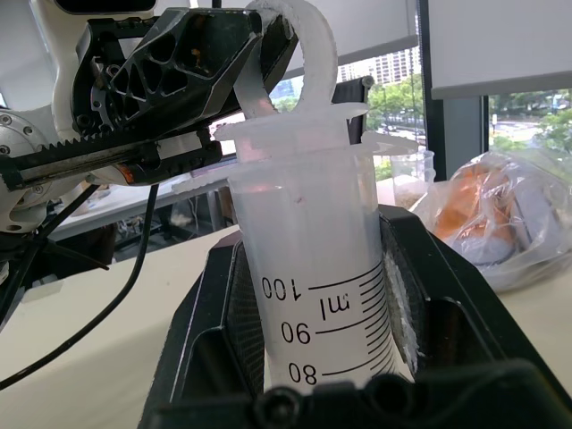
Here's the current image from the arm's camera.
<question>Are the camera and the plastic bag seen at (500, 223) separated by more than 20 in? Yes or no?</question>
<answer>No</answer>
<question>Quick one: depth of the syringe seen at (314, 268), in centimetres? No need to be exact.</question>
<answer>~8 cm</answer>
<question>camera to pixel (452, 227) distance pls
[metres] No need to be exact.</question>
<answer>~0.34 m</answer>
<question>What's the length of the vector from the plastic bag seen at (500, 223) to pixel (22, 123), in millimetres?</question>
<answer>~352 mm</answer>
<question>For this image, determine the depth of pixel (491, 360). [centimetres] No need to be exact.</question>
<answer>~6 cm</answer>
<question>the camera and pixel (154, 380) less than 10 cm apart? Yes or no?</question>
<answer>Yes</answer>
